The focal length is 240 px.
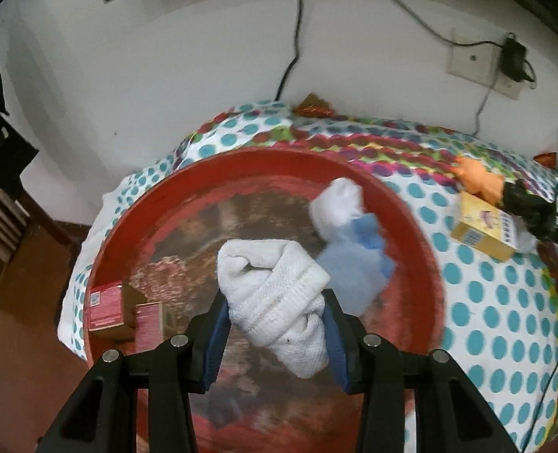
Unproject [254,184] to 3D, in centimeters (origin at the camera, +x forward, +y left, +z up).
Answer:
(29.0, 3.0, 5.2)

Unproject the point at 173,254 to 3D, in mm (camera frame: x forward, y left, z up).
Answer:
(240, 113, -29)

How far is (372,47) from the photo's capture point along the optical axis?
0.273 meters

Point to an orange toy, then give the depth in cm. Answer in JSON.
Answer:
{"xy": [478, 178], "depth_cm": 22.0}

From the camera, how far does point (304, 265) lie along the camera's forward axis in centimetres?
10.8

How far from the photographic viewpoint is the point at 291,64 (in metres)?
0.328

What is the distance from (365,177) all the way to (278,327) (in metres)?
0.182

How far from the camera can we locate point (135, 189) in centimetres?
52.0

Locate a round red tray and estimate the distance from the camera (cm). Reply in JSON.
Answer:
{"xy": [129, 219], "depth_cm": 23.5}

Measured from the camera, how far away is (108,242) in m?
0.211

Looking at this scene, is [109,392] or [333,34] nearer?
[109,392]

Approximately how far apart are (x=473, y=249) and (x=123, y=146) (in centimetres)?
76.6

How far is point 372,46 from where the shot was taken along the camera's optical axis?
272 millimetres

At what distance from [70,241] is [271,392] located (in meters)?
1.070

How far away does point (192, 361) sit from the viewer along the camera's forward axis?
0.067 meters

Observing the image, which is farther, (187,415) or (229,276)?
(229,276)

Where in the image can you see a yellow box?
(483, 232)

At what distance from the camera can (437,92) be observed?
29.5 cm

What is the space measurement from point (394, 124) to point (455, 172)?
0.158 meters

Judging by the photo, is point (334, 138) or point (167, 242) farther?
point (334, 138)
